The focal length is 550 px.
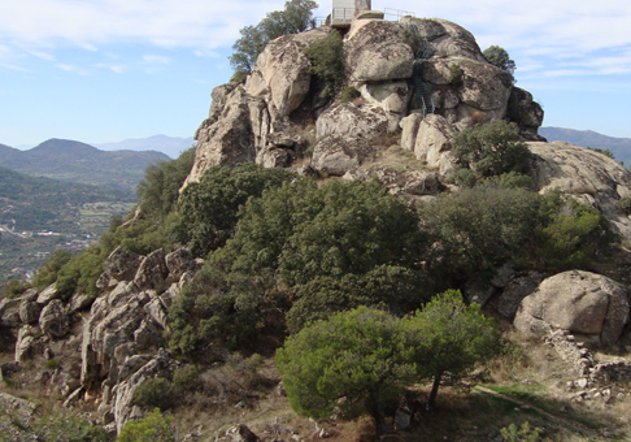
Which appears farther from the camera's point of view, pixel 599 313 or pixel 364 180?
pixel 364 180

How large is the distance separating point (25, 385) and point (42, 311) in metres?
5.46

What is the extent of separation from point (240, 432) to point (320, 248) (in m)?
8.59

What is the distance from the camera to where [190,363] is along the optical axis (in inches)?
965

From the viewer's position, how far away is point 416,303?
2581cm

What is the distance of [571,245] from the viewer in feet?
81.2

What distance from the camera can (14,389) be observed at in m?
28.6

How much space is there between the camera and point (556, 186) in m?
30.7

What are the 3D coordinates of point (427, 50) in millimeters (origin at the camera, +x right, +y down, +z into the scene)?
(9236, -14024, 43743)

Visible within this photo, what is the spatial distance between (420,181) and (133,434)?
861 inches

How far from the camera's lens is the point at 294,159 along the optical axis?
1628 inches

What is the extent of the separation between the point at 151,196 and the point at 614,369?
39763mm

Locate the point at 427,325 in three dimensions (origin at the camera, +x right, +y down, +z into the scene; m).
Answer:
(3.73, 3.44, 17.88)

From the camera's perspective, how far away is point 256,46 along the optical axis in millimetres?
55353

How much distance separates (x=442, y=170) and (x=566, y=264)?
11138 millimetres

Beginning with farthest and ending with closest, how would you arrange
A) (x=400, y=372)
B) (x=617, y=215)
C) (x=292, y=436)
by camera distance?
(x=617, y=215)
(x=292, y=436)
(x=400, y=372)

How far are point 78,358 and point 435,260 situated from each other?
18.8m

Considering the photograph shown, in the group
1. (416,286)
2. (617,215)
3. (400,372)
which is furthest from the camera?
(617,215)

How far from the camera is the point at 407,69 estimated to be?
132 feet

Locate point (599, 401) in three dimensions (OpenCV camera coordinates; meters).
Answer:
(10.26, 6.50, 19.10)

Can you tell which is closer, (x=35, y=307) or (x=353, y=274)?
(x=353, y=274)

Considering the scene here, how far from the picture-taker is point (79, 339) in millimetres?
30322

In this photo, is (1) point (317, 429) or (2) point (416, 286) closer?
(1) point (317, 429)
